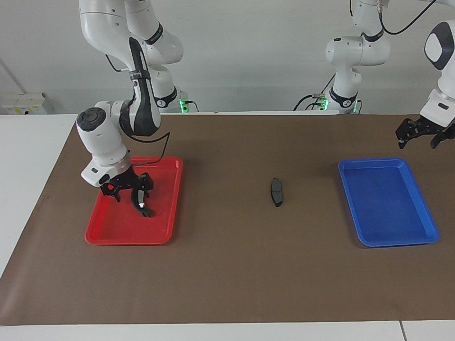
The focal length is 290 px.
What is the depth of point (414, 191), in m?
1.016
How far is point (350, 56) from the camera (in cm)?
111.8
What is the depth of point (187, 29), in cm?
156.2
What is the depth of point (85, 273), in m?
0.851
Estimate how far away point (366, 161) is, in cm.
108.0
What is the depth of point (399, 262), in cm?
88.6
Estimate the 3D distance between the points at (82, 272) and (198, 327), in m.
0.383
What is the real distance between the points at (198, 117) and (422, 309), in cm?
102.4
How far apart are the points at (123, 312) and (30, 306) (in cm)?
25.7
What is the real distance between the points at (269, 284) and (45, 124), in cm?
109.0
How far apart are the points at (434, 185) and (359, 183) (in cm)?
27.7
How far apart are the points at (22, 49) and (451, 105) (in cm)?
204.4
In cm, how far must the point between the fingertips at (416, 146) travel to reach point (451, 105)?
20.9
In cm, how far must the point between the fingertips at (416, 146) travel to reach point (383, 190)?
24.9
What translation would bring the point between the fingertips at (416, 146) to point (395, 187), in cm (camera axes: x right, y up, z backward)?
4.7, -13.1, -21.7
